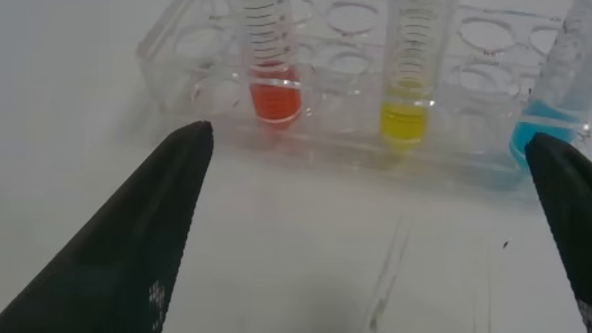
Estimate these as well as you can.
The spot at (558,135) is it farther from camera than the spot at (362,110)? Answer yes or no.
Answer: no
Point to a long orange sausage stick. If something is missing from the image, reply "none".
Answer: none
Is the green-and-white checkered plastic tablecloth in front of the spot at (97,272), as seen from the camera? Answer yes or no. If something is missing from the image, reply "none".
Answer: none
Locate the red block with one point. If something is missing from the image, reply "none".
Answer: none
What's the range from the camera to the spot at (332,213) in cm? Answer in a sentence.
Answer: The distance from the camera to the spot at (332,213) is 24.2 cm.
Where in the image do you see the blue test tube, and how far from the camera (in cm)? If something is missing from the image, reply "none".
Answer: (588,57), 16.7 cm
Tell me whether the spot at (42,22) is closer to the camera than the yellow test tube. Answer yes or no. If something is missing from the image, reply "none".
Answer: no
